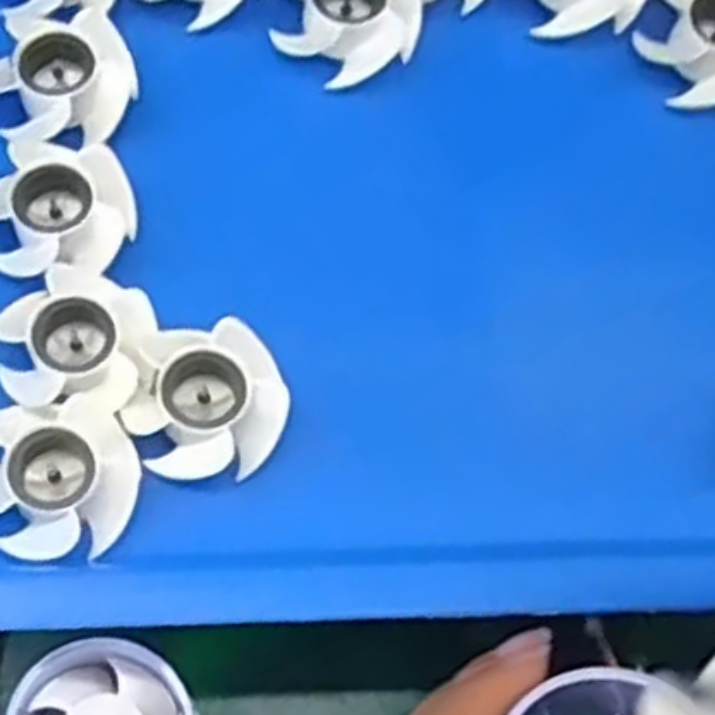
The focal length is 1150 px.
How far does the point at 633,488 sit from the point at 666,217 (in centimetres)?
8.9

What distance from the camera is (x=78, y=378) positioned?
0.303m

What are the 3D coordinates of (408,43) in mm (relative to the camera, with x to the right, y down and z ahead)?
(14, -94, 370)

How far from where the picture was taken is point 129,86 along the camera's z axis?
1.153 ft

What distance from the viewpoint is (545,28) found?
38.3cm

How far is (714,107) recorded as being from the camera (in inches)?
14.86

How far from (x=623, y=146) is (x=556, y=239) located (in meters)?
0.035

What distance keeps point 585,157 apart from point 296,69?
93 millimetres

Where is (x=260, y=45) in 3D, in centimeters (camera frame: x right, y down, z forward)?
(-3.1, -9.6, 37.1)

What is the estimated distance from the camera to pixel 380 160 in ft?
1.225

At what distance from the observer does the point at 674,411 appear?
13.70 inches

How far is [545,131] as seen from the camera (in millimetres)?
380

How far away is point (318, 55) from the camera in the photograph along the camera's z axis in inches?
14.57

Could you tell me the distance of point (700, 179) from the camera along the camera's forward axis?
37.6cm

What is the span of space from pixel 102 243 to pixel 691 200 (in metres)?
0.179

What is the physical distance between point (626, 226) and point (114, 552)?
18.7 centimetres

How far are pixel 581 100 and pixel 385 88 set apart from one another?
0.060 m

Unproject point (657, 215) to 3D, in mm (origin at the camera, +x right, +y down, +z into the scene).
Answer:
(89, -42, 374)
